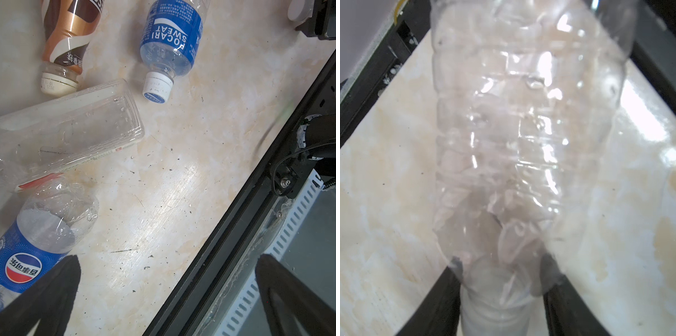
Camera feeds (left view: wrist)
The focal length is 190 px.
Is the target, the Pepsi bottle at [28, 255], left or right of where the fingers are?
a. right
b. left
b
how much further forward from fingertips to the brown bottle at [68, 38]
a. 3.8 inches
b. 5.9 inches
b
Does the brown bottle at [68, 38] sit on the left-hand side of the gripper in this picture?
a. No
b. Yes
b
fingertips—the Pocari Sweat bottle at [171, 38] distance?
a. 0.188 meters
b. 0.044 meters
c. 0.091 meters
a
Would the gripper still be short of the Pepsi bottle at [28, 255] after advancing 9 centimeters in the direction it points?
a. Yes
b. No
b
